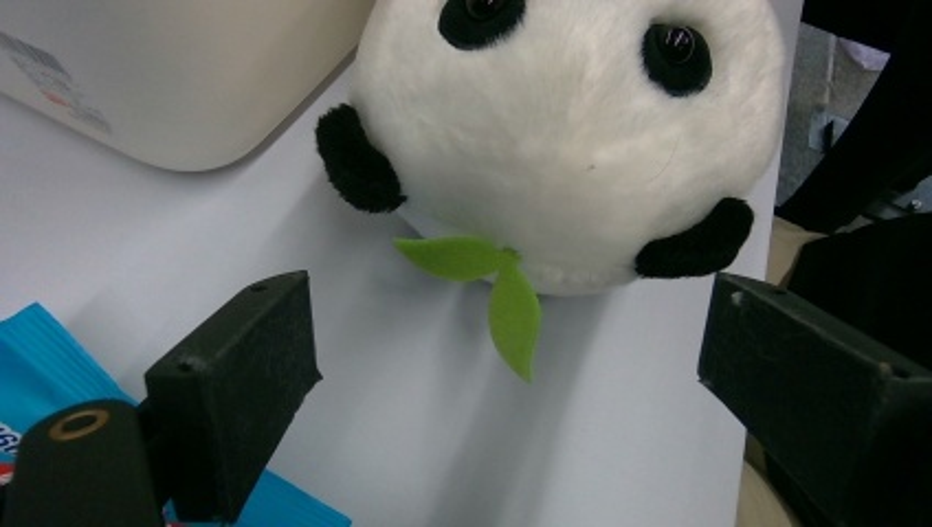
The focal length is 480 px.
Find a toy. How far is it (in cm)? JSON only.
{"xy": [557, 126], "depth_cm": 11.9}
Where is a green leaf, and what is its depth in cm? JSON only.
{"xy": [515, 304], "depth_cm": 14.7}
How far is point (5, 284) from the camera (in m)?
0.166
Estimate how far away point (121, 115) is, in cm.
15.6
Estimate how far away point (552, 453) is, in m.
0.168
